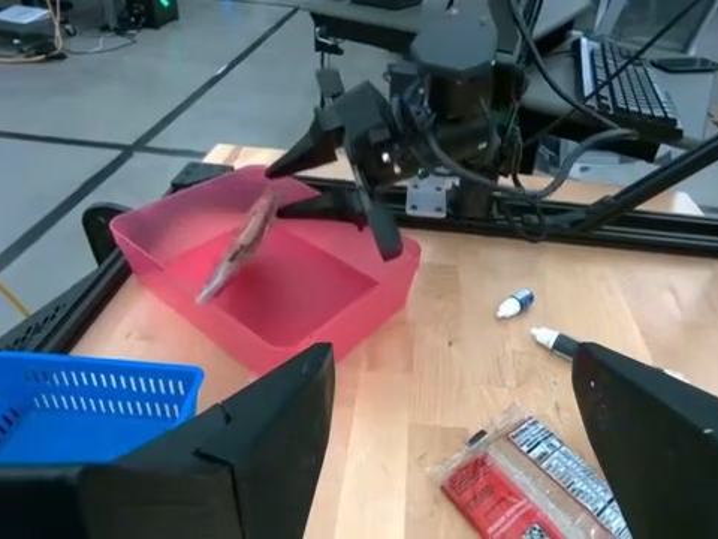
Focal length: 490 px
Prompt: What is the forward (approach-axis) distance from the jaw tips to the pink bin located at (319, 306), in centimetres?
Response: about 34.3cm

Prompt: Which direction and how far sideways to align the fingertips with the pink bin located at (319, 306), in centimetres?
Response: left: 10.0cm

